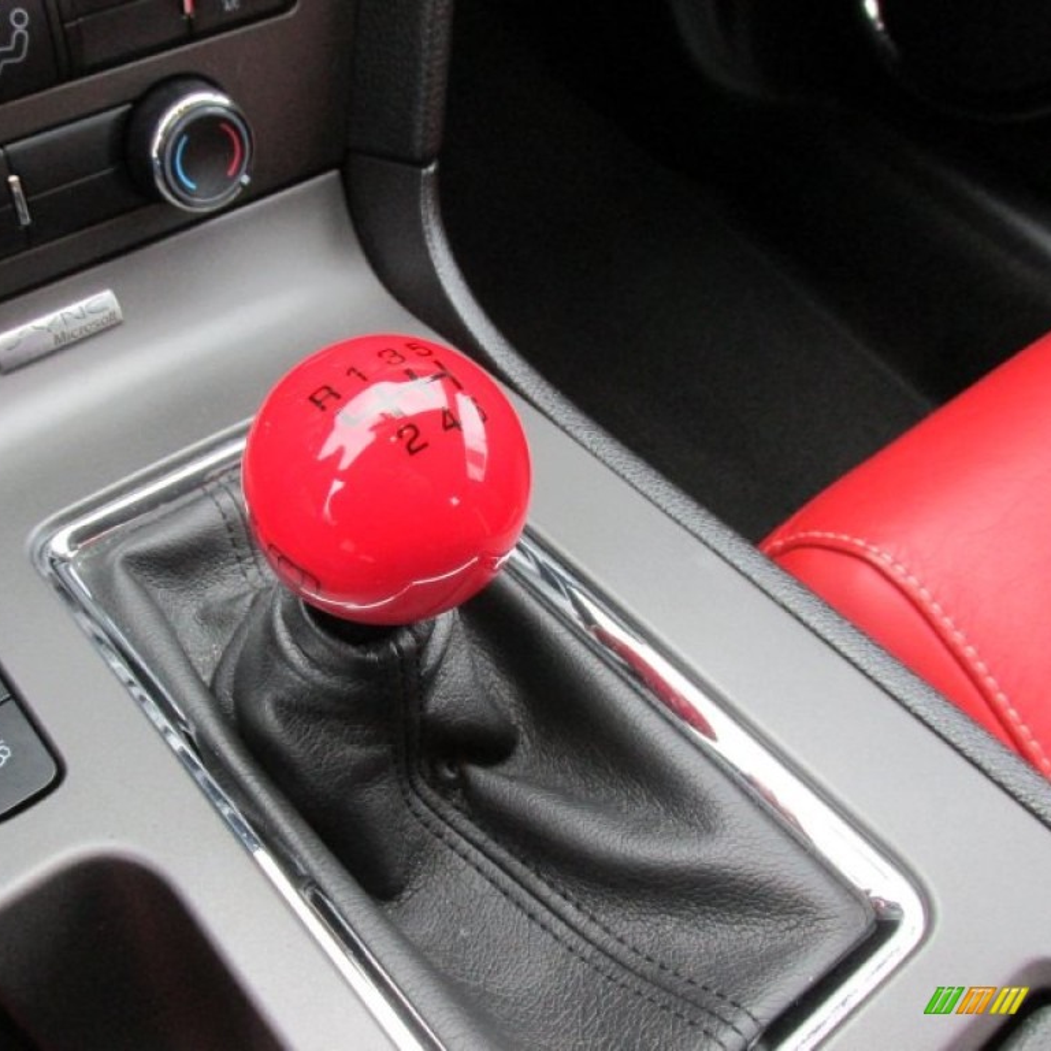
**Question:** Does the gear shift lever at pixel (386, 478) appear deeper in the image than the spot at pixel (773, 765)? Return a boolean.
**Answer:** false

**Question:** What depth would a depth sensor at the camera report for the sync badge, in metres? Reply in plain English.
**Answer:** Roughly 0.531m from the viewpoint.

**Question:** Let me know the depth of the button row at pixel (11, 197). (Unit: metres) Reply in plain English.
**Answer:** 0.503m or so.

